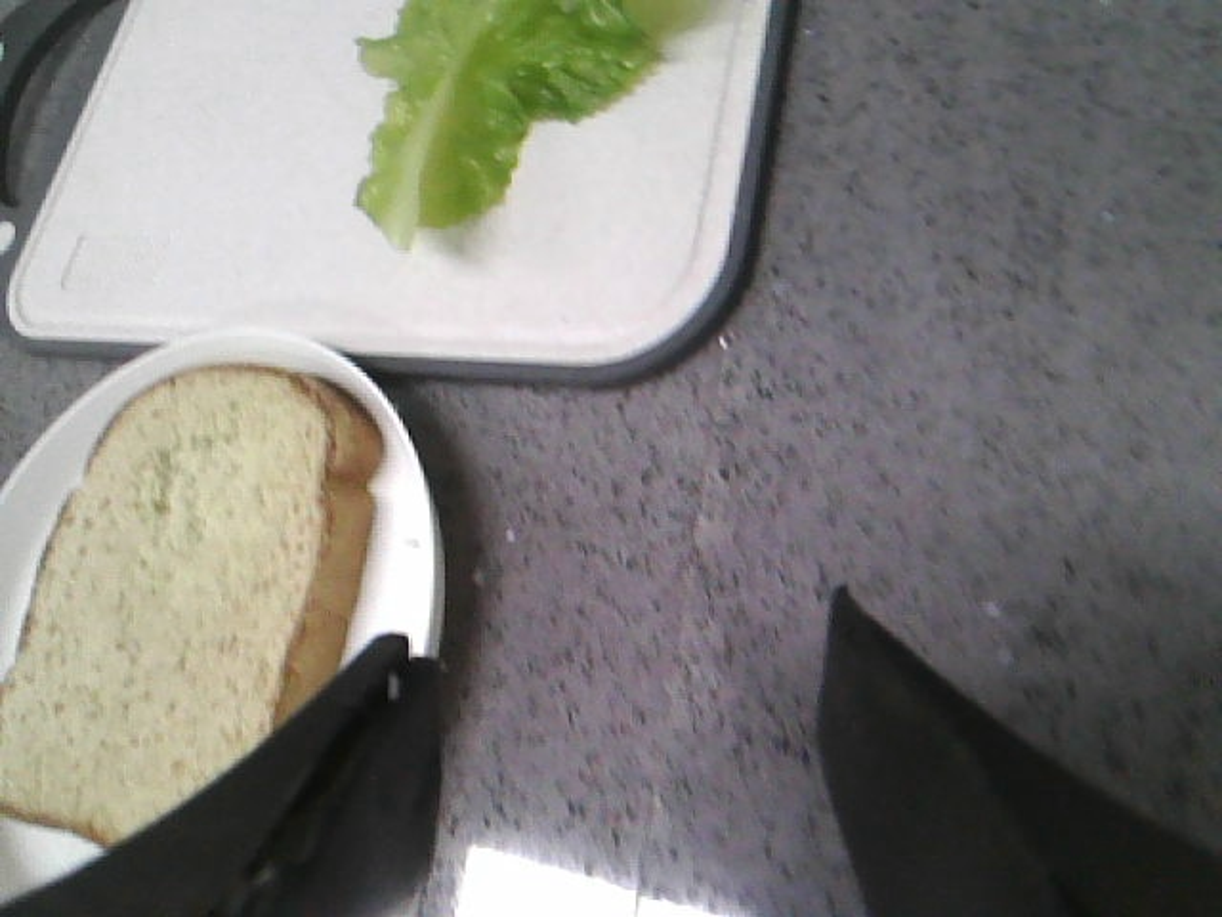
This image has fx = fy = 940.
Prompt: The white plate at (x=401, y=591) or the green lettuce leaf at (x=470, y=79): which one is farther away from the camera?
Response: the green lettuce leaf

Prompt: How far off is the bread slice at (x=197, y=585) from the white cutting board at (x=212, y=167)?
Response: 18.4 centimeters

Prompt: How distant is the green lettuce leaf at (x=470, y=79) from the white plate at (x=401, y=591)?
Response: 16.8 centimeters

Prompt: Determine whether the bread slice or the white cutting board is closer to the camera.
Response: the bread slice

